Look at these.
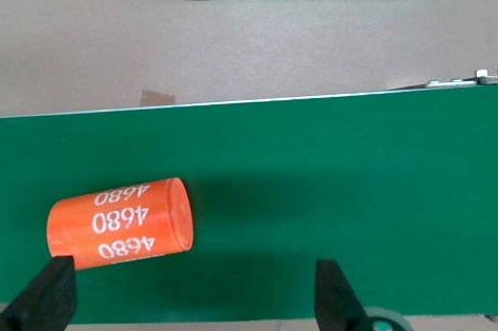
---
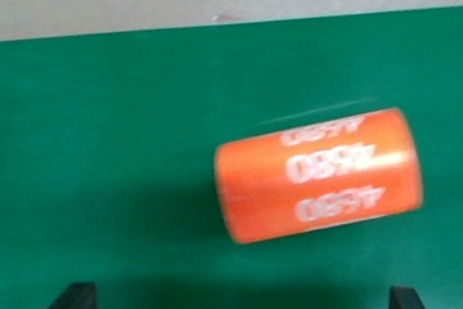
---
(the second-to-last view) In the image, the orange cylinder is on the left.
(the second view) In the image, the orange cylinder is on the right.
